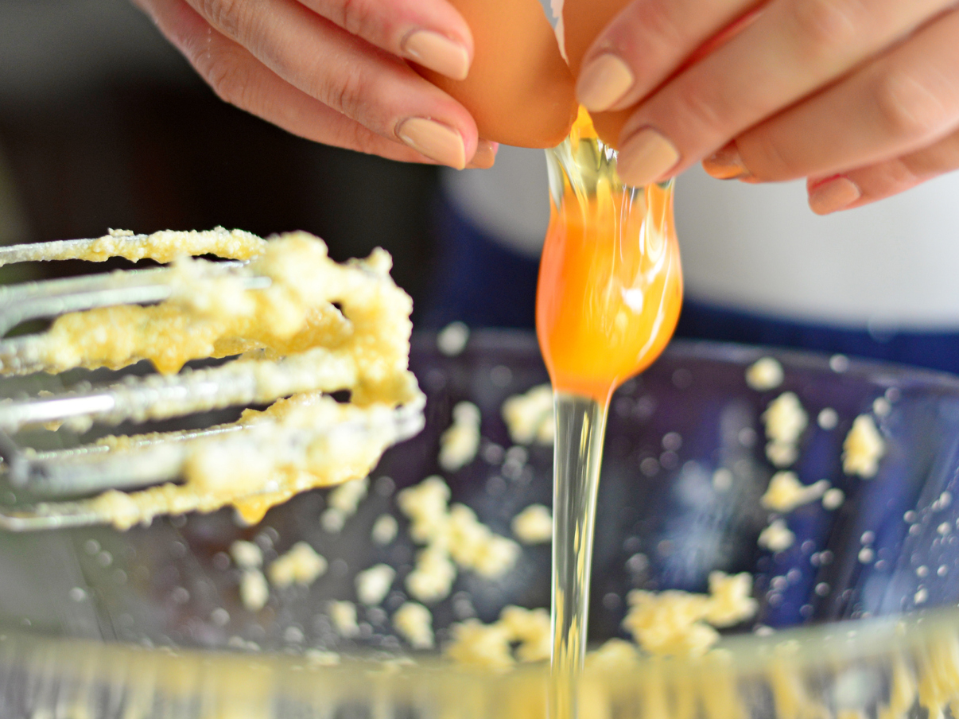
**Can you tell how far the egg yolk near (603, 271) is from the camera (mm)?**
The depth is 322 mm.

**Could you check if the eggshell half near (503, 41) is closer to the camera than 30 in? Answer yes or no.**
Yes.

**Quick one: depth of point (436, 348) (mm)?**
I'd estimate 403 mm.

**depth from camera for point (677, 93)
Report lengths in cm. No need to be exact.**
Roughly 28 cm.

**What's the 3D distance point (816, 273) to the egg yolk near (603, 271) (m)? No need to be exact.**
My estimate is 0.13 m.

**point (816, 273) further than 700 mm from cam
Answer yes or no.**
No.

